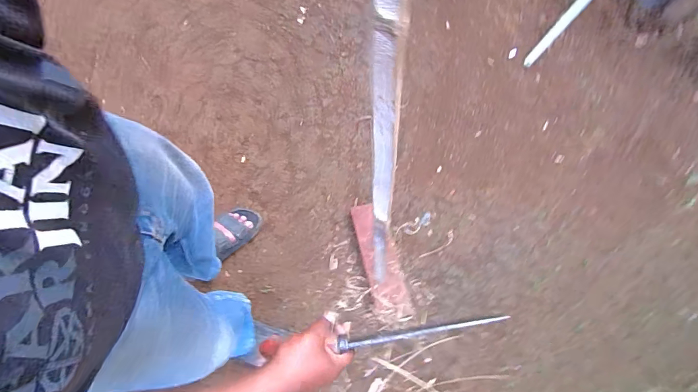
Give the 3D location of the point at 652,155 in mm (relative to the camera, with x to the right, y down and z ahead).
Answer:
(1098, -147, 1369)

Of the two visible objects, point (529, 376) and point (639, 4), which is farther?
point (639, 4)

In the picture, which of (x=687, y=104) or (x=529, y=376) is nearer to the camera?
(x=529, y=376)

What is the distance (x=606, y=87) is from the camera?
1.452 m

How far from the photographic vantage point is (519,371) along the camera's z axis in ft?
3.685

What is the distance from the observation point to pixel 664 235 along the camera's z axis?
126.1 centimetres

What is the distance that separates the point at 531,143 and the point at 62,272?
139.8 centimetres

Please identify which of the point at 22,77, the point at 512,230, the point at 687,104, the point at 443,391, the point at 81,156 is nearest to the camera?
the point at 22,77

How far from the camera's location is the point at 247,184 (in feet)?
4.162

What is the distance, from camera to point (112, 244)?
33.7 cm

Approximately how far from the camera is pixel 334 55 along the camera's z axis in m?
1.432

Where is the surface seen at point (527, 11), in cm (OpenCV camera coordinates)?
(72.3, -74.7, 153.4)

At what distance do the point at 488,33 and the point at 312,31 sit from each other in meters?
0.696

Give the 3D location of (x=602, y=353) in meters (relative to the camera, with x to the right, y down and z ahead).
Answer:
(0.758, 0.470, 1.130)

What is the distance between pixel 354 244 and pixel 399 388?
1.444 feet

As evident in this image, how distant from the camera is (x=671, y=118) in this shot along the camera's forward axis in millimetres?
1410

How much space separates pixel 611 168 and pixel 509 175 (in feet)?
1.286

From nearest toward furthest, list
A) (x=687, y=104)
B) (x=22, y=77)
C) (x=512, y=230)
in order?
(x=22, y=77) < (x=512, y=230) < (x=687, y=104)

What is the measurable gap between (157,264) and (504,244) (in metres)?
1.029

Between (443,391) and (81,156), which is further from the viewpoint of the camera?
(443,391)

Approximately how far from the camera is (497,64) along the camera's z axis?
4.679 ft

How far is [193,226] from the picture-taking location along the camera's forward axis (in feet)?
2.697

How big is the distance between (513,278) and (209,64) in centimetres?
131.7
